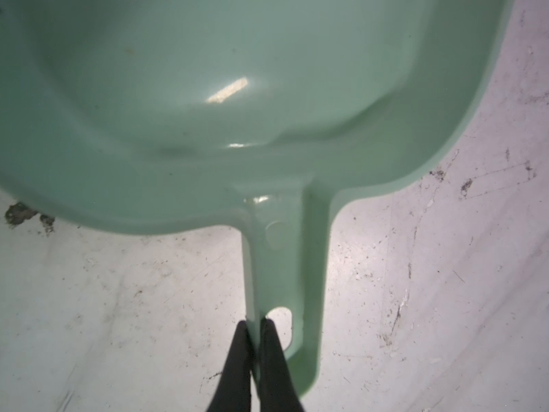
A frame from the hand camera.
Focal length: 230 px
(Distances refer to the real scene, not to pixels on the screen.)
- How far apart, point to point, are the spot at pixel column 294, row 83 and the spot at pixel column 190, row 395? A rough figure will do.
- 214 mm
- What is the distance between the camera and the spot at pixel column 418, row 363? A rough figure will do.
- 196 mm
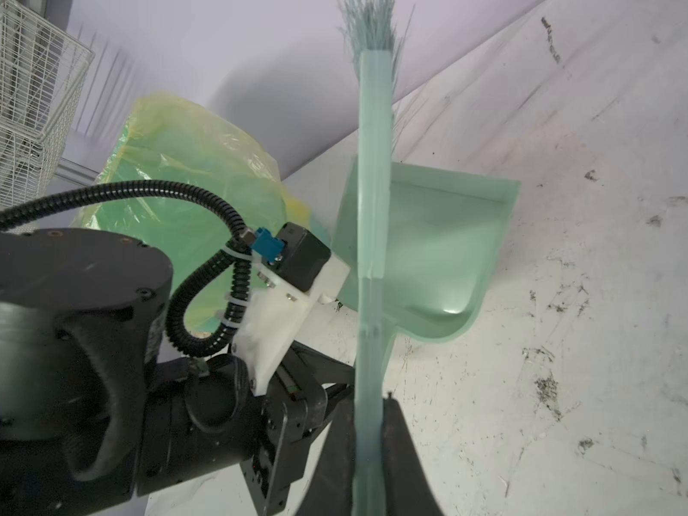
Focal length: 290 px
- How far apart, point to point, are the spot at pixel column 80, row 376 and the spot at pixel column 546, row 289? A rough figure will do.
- 287 mm
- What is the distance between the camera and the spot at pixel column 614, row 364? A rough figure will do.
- 189 mm
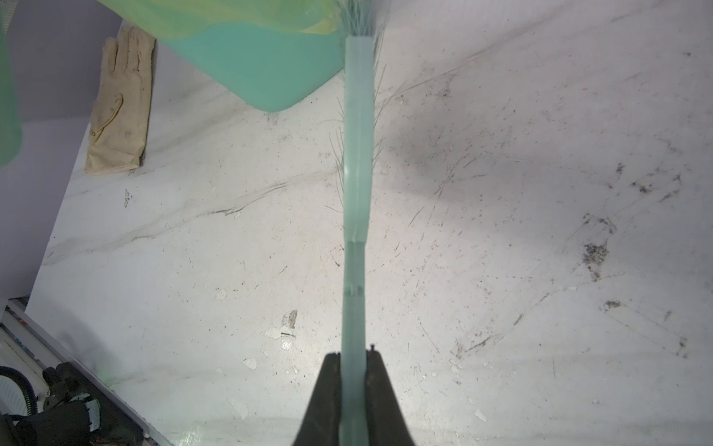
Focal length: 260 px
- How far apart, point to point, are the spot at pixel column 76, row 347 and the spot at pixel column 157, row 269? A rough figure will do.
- 193 mm
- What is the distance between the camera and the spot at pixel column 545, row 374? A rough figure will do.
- 212 mm
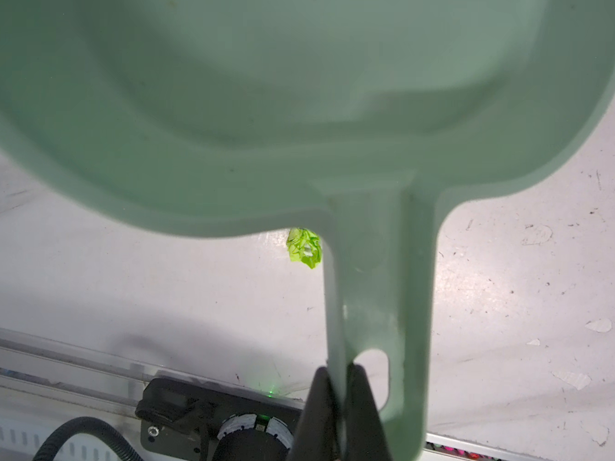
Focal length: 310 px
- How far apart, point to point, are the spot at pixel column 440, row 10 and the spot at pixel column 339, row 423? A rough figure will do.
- 112 mm
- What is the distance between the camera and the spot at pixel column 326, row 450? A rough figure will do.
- 66 mm
